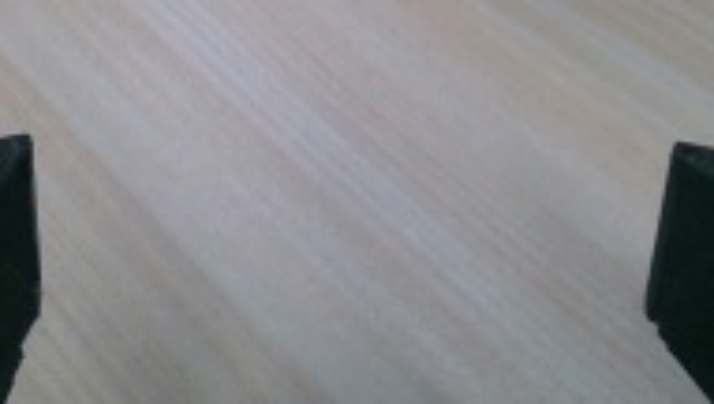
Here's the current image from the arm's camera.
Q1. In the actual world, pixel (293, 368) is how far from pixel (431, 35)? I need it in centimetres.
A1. 7.9 cm

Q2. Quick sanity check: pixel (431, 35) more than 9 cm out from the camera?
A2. Yep

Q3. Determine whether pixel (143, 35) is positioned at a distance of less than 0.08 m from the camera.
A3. Nope

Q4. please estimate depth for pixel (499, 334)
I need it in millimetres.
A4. 146 mm

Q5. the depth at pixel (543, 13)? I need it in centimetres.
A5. 18.3 cm

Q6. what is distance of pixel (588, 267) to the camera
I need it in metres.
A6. 0.153 m

